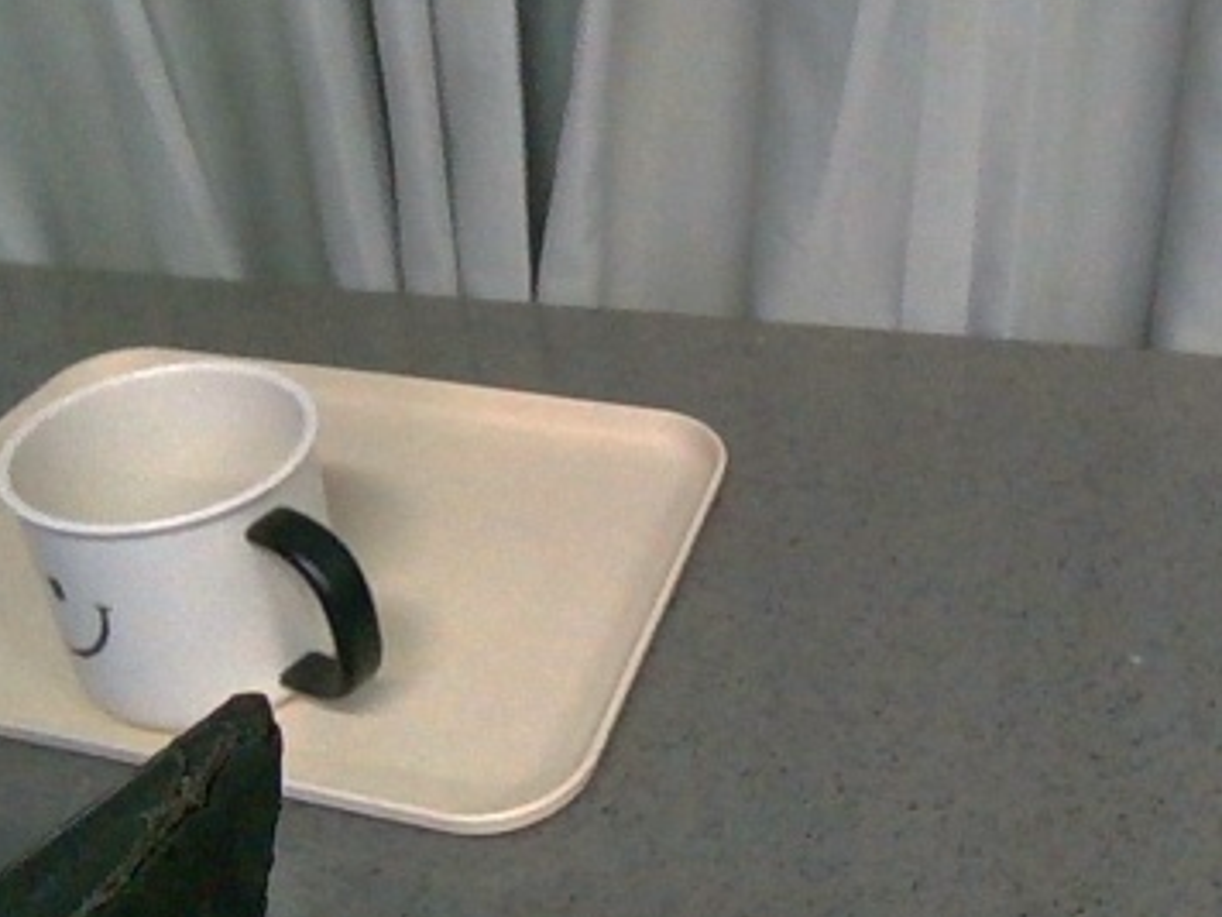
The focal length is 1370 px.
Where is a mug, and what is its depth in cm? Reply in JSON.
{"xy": [159, 485], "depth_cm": 45.8}
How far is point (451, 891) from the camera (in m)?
0.385
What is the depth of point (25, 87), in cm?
71.8
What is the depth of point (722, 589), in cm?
50.3
